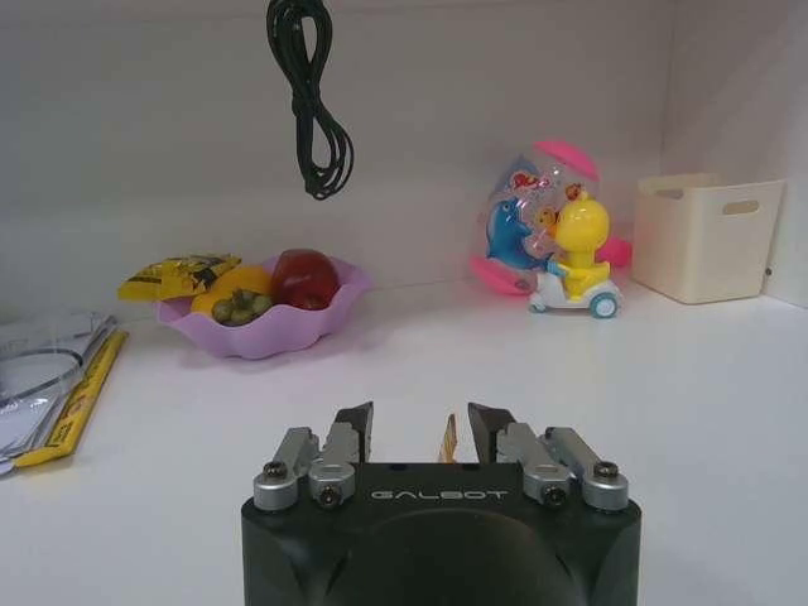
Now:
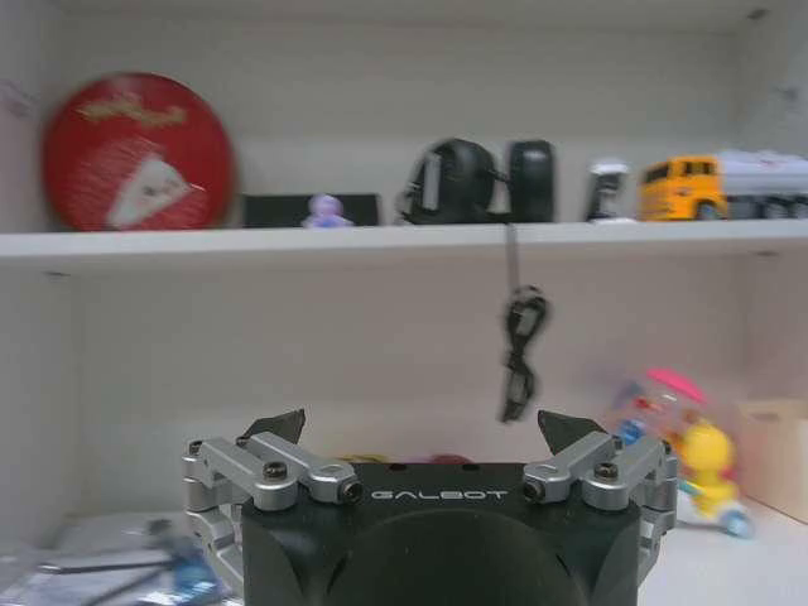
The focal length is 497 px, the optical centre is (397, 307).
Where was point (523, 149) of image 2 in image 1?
out of view
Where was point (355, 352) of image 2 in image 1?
[186, 135]
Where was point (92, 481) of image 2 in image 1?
out of view
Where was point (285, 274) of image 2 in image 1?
[72, 29]
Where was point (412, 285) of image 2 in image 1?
[247, 43]
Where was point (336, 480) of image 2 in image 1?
moved
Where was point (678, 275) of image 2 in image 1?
[594, 23]
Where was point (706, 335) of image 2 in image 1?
[621, 102]
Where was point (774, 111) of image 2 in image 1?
out of view
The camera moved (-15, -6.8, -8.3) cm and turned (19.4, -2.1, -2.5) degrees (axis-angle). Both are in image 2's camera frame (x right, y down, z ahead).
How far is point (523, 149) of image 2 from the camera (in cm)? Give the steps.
In image 1: out of view, so can't triangulate
Depth: about 49.2 cm
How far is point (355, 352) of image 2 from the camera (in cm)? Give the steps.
In image 1: (186, 135)
Lens distortion: small
With the camera's turn undone = (186, 135) rotated by (-19.4, 2.1, 2.5) degrees = (222, 303)
Shift in x = 222 - 355 = -133 px
Pixels from centre = 222 - 397 = -175 px
Depth = (focal length * move right - pixels from centre * move ahead) / shift = (497 * (-15) - (-175) * (-8.3)) / (-133) = (-7455 - 1452.5) / (-133) = -8907.5 / (-133) = 67.0 cm
